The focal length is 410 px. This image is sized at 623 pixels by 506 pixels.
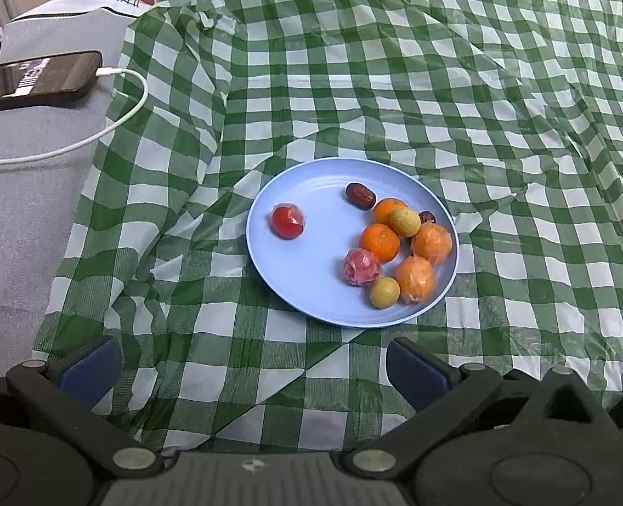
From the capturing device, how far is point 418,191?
41.3 centimetres

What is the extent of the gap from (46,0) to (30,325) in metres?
0.94

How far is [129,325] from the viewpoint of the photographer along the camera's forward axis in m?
0.26

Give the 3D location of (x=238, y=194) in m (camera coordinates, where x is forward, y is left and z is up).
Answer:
(0.409, 0.074, 0.059)

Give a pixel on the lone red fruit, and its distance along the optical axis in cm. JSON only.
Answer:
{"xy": [288, 221], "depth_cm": 37.5}

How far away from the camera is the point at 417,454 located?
64 mm

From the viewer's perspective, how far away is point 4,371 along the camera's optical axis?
0.531 ft

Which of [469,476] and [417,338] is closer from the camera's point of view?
[469,476]

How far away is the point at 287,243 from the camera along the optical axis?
0.38 m

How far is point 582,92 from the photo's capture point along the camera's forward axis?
1.849ft

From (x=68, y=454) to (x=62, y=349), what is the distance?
159 millimetres

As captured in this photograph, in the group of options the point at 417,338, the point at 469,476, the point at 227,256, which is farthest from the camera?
the point at 227,256

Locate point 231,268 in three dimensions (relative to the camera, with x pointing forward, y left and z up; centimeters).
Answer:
(36.0, 7.2, -1.4)

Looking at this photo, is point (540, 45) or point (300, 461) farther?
point (540, 45)

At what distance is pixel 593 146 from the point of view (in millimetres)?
501

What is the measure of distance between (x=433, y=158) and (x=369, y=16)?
0.848 feet

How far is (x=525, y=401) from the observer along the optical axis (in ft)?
0.28

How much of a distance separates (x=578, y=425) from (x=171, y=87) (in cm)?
46.3
